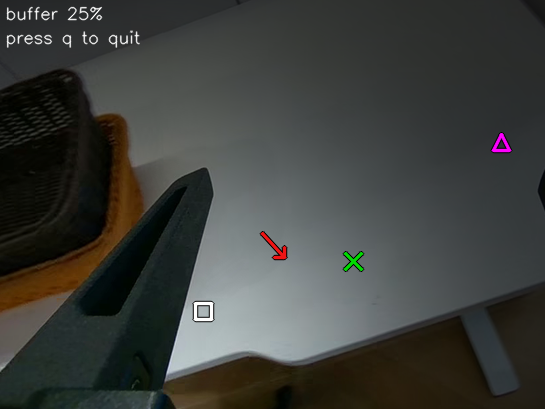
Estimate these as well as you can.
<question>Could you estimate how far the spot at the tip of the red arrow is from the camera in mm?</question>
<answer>Around 368 mm.</answer>
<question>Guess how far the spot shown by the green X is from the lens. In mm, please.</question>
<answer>Estimated at 355 mm.</answer>
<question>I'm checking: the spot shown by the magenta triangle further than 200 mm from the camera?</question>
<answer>Yes.</answer>
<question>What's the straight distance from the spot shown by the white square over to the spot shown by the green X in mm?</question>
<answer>Estimated: 130 mm.</answer>
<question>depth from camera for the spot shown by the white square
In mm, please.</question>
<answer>I'd estimate 354 mm.</answer>
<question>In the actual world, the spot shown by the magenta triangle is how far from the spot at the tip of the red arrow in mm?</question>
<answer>About 229 mm apart.</answer>
